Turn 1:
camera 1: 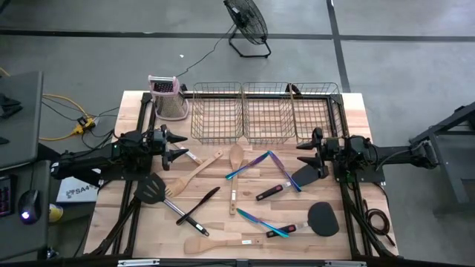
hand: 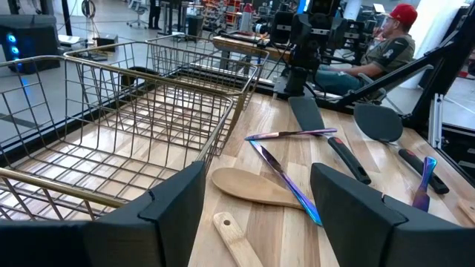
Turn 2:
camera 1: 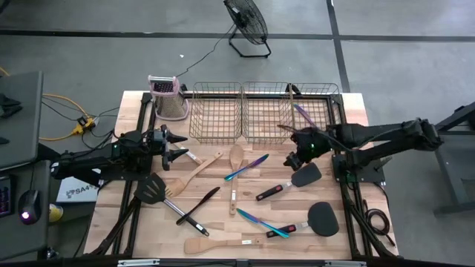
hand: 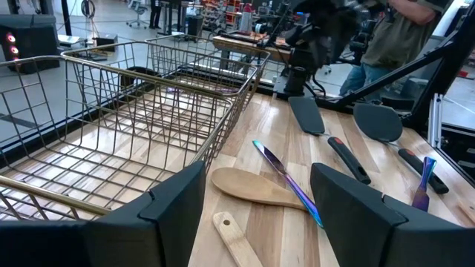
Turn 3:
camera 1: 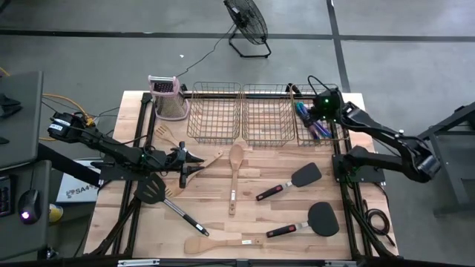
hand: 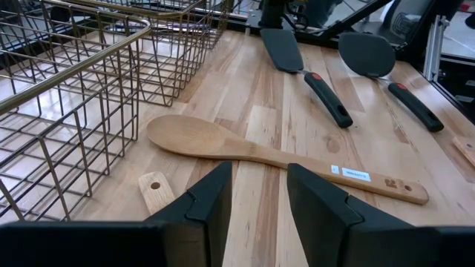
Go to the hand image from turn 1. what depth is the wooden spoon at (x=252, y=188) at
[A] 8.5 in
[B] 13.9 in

B

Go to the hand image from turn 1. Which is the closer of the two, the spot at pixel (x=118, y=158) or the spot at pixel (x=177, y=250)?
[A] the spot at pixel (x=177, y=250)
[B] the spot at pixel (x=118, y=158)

A

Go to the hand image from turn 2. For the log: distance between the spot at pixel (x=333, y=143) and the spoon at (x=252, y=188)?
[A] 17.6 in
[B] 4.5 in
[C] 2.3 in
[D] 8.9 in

D

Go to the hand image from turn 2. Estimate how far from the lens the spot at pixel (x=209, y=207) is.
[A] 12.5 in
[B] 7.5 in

A

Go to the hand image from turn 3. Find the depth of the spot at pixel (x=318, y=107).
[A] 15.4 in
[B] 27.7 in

A

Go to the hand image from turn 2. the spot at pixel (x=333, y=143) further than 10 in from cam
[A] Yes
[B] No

A

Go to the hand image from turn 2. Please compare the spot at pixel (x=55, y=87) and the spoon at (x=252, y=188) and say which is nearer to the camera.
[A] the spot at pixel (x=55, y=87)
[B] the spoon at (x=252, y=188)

B

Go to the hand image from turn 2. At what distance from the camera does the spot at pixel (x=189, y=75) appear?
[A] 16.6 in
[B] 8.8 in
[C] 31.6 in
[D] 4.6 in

C

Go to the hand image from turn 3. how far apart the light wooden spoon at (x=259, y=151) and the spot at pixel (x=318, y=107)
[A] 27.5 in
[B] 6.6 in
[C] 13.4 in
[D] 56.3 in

B

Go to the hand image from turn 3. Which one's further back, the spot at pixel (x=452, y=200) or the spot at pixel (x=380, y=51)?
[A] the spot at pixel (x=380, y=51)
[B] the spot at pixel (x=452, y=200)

A

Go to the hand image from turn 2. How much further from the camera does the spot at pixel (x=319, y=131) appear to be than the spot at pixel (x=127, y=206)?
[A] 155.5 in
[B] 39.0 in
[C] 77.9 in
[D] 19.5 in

D

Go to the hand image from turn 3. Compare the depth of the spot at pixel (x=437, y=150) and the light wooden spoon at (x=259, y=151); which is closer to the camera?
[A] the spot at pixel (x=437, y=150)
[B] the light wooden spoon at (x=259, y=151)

B

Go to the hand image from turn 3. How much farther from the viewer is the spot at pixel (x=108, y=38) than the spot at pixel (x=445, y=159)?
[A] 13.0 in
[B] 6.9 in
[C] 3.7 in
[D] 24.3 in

B

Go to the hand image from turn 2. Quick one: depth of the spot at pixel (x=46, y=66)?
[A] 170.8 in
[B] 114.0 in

B

